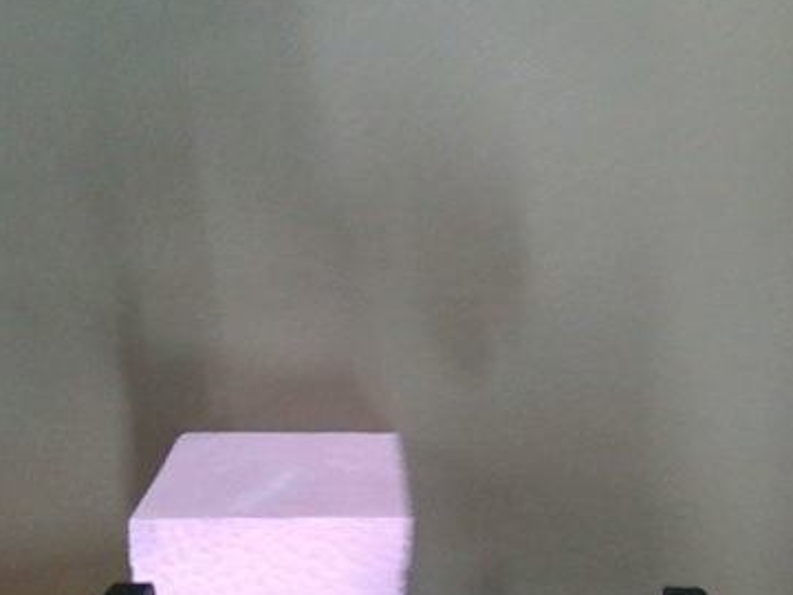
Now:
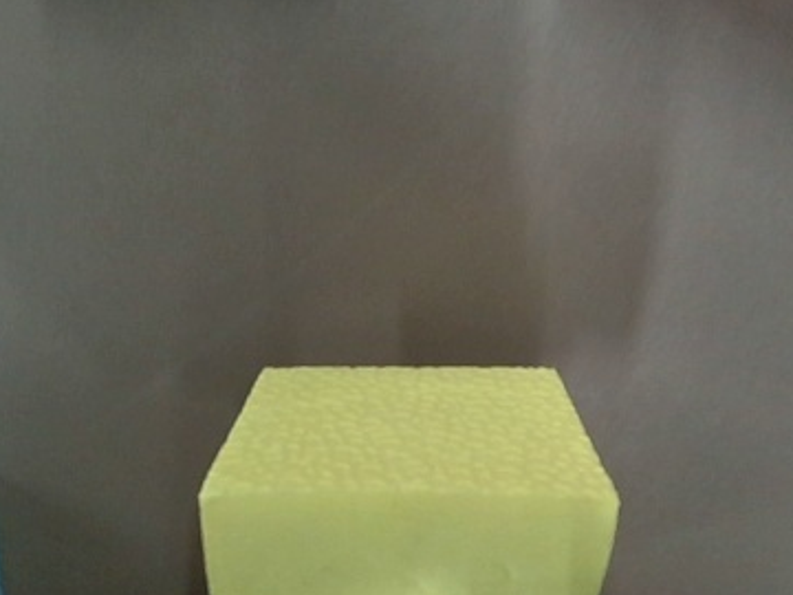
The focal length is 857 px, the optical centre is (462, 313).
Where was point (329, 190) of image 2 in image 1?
out of view
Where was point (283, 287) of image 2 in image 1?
[171, 31]
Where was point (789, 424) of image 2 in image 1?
[628, 99]
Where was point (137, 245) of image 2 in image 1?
[33, 10]
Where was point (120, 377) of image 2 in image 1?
[30, 141]
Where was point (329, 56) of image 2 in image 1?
out of view
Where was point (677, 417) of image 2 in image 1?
[533, 106]
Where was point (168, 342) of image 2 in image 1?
[72, 99]
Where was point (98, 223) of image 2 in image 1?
out of view
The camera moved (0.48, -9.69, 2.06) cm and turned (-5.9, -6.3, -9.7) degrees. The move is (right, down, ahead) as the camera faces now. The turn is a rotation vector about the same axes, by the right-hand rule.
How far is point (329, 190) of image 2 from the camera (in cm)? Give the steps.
Match in image 1: out of view, so can't triangulate
Estimated depth ≈ 18.6 cm
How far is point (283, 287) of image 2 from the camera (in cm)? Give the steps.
Match in image 1: (171, 31)
Lens distortion: small
Corrected for the turn = (171, 31) rotated by (5.9, 6.3, 9.7) degrees = (322, -99)
Parallax in y = -99 - 287 = -386 px
Pixels from centre = -99 - 313 = -412 px
Depth = (focal length * move down - pixels from centre * move ahead) / parallax = (857 * (-9.69) - (-412) * 2.06) / (-386) = (-8304.33 - (-848.72)) / (-386) = -7455.61 / (-386) = 19.3 cm
